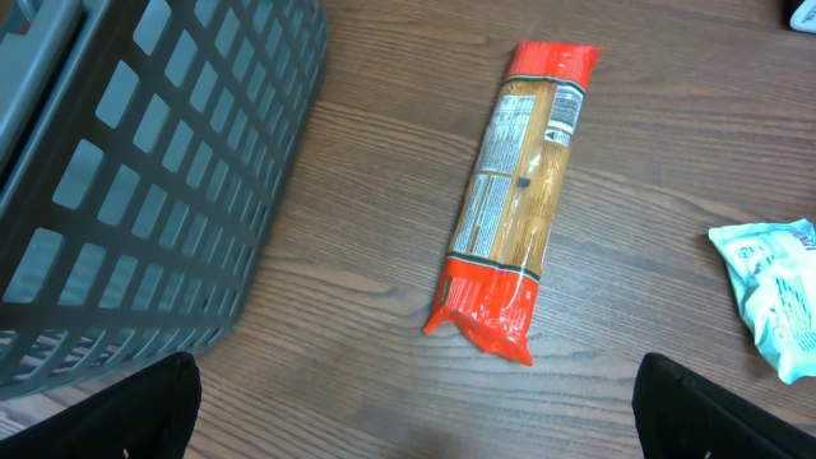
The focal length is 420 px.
[request] Is the long orange-red package at (491, 272) left or right of the robot hand?
(a) right
(b) left
[reply] a
[request] How much approach distance remains between the fingertips and the long orange-red package at (491, 272)?
(a) 0.212 meters
(b) 0.126 meters
[reply] a
[request] distance camera the teal packet at (766, 249)
(a) 0.228 meters
(b) 0.163 meters
(c) 0.319 meters
(d) 0.447 meters
[reply] c
[request] How big is the sideways gap from the hand to the teal packet at (766, 249), and which way?
(a) left by 0.278 meters
(b) right by 0.278 meters
[reply] b
